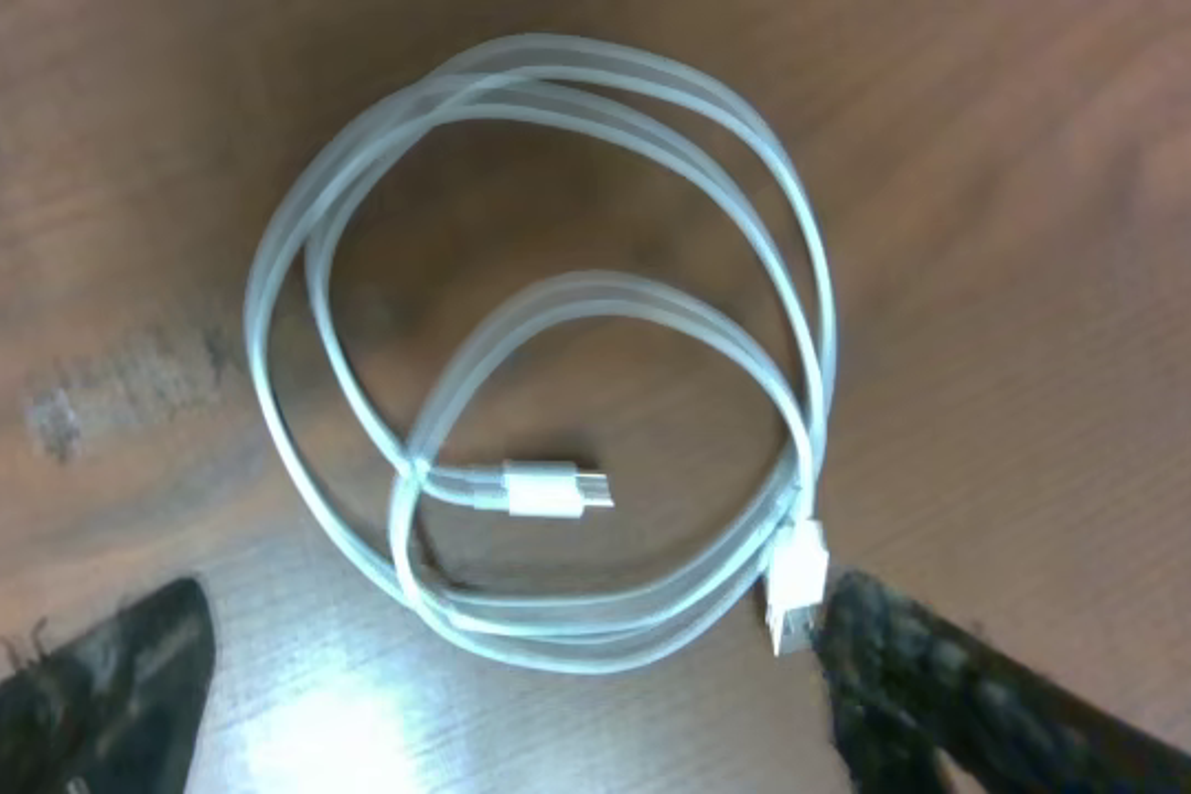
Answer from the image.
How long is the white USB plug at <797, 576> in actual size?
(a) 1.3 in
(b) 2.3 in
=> a
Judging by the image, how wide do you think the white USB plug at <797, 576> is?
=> 0.6 in
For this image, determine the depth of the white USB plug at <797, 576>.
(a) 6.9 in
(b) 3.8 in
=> a
